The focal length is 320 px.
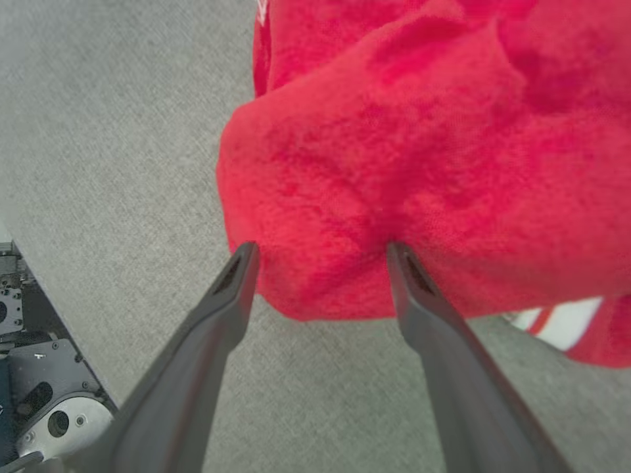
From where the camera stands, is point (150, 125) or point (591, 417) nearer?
point (591, 417)

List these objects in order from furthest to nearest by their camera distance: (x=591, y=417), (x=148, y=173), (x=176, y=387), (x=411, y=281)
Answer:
(x=148, y=173) → (x=591, y=417) → (x=411, y=281) → (x=176, y=387)

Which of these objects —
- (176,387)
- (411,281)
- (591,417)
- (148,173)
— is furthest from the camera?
(148,173)

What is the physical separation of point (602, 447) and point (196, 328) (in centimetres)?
14.1

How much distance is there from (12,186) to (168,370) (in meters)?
0.167

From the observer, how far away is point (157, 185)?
0.142m

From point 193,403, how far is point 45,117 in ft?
0.570

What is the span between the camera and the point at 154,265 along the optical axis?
0.141 meters

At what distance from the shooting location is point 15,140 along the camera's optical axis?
16.2 cm

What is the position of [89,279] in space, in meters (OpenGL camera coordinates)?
(-0.105, -0.020, -0.148)

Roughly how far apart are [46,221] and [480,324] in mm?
200

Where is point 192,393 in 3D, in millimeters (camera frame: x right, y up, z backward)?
(-25, -32, -65)

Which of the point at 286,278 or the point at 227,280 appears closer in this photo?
the point at 227,280

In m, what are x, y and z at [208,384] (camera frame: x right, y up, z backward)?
(-0.023, -0.032, -0.070)

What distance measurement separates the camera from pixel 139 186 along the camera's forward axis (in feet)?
0.472

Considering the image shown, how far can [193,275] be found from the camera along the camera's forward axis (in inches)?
5.36

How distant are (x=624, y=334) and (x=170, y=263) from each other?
168 mm

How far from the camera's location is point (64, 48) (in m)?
0.158

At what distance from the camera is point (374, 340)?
12.0 cm

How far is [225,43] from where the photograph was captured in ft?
0.461

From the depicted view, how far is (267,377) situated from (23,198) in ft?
0.500

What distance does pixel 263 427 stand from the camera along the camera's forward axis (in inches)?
4.99
